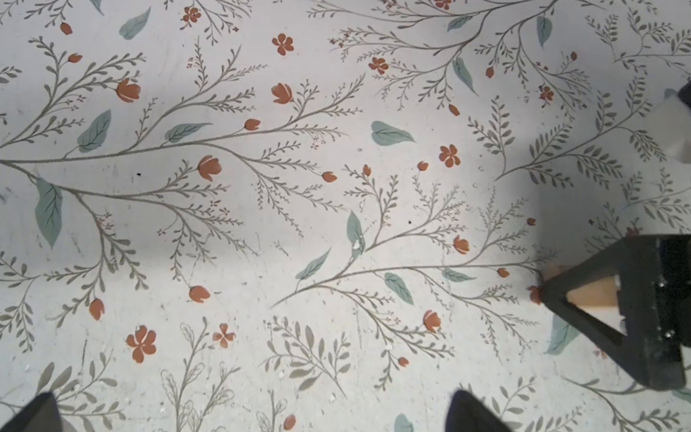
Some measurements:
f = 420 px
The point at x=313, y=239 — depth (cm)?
27.0

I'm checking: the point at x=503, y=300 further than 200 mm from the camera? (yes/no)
yes

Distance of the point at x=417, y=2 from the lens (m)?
0.352

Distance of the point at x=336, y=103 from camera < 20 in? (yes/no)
yes

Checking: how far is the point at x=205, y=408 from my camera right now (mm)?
224

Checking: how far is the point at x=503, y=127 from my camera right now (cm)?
34.5

